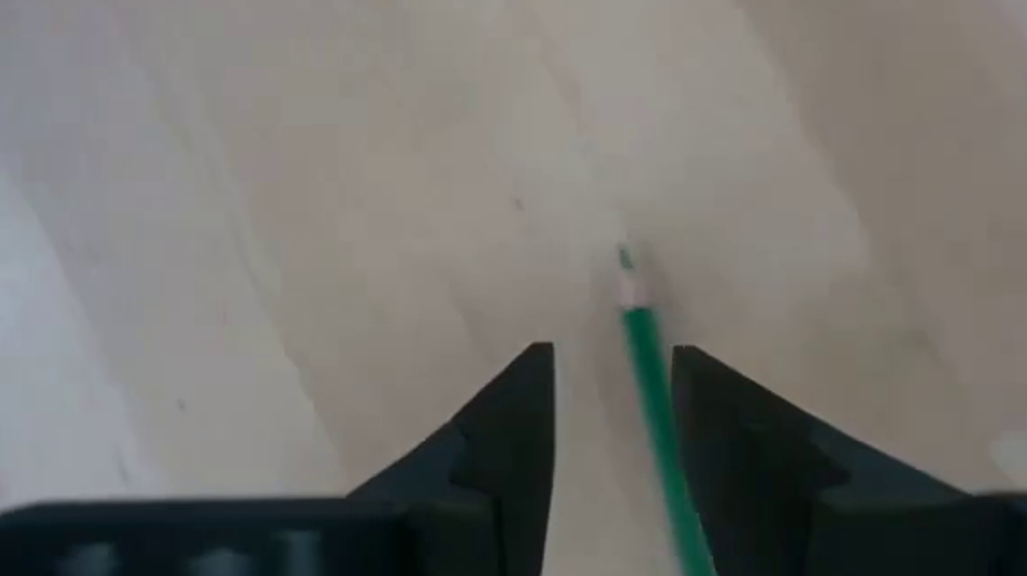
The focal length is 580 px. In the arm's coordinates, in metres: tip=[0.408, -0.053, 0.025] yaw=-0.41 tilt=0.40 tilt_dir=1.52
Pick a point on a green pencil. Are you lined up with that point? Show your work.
Green pencil: at (644, 339)
Going straight down, the gripper lands at: (630, 353)
Offset right in the image ≈ 0.003 m
Offset up in the image ≈ 0.003 m
Image right, in the arm's axes = (cos(yaw), sin(yaw)) = (cos(-0.41), sin(-0.41)) = (0.917, -0.399)
Image up, in the arm's axes = (-sin(yaw), cos(yaw)) = (0.399, 0.917)
Move = offset right · image right + offset up · image up = 0.003 · (0.917, -0.399) + 0.003 · (0.399, 0.917) = (0.004, 0.002) m
Goal = tip + move = (0.408, -0.053) + (0.004, 0.002) = (0.412, -0.051) m
Length of the move = √(0.004² + 0.002²) = 0.004 m
Lined up (within 0.02 m)? 0.004 < 0.02, so yes
